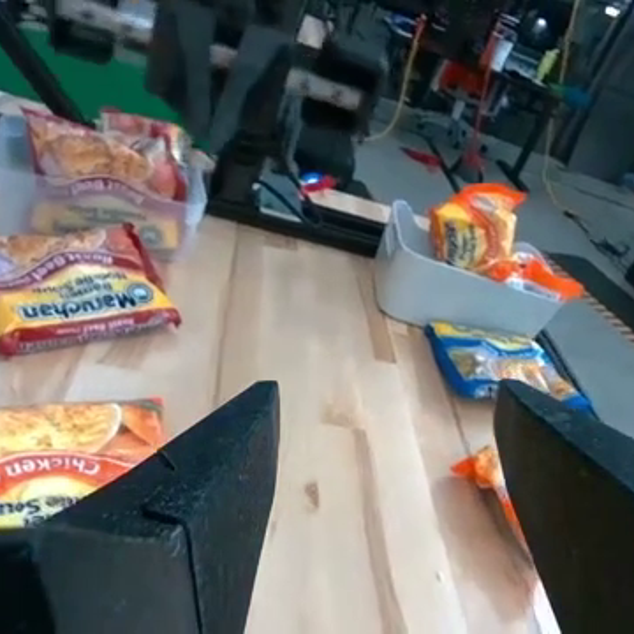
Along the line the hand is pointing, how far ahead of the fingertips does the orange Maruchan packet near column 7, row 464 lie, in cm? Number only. 14.8
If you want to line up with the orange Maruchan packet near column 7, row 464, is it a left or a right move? left
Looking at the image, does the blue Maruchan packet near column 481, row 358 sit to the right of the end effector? Yes
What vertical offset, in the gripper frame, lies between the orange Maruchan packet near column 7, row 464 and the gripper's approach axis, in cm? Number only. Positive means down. 11.7
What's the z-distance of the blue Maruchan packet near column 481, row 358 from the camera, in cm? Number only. 53.6
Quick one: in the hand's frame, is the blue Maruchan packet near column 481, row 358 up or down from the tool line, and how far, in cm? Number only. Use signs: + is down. 17.0
